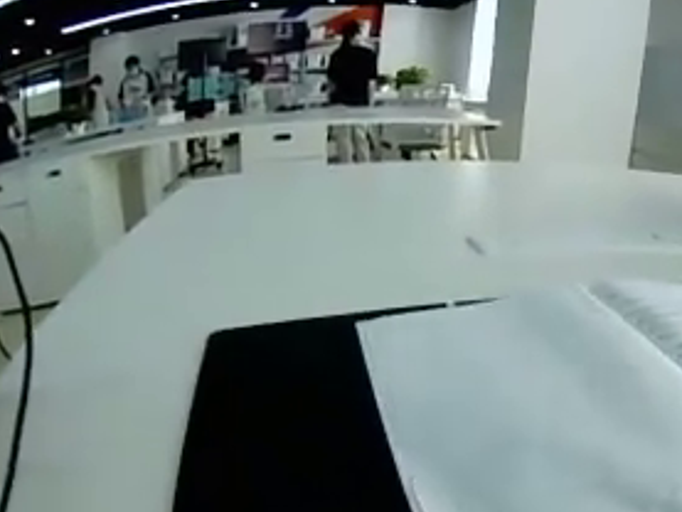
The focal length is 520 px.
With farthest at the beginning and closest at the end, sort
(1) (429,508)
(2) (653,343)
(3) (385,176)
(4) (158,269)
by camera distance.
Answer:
(3) (385,176)
(4) (158,269)
(2) (653,343)
(1) (429,508)

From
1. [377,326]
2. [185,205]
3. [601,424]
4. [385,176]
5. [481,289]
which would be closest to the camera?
[601,424]

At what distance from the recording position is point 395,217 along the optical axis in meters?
0.658

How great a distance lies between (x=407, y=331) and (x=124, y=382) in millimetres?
205

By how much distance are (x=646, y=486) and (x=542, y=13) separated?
2.902 metres

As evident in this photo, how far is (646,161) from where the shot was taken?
3.328 metres

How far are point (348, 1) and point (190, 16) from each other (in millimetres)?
2049

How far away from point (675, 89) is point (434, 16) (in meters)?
4.231

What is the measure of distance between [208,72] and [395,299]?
18.992 feet

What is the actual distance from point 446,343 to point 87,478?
24.3 centimetres

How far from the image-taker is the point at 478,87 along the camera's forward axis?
6215mm

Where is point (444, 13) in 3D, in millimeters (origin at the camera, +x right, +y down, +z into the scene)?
(1126, -3325, 6441)

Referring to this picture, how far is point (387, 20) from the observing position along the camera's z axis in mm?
6477

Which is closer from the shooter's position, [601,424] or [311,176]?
[601,424]

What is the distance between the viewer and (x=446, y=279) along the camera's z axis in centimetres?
44.9

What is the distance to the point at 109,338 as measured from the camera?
1.321 ft

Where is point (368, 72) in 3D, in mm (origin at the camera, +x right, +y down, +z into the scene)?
(147, -1643, 4486)

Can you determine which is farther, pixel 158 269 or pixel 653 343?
pixel 158 269

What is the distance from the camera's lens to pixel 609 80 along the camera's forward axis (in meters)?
2.663

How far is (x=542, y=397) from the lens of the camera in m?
0.264

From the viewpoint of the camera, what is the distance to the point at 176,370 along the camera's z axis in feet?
1.117

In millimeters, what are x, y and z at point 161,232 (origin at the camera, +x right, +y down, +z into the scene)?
(-252, -41, 693)

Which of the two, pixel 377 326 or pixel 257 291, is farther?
pixel 257 291
